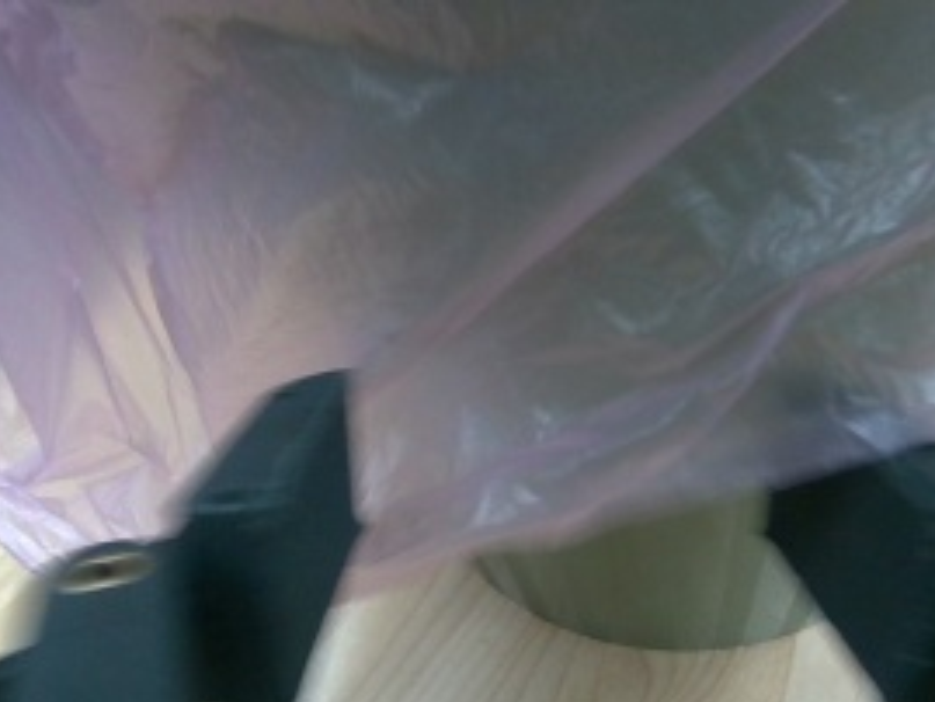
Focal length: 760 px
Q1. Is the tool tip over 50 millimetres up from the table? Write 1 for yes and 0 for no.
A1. 1

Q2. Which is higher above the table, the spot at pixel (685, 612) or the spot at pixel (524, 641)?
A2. the spot at pixel (685, 612)

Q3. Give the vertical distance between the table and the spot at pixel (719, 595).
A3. 31 millimetres

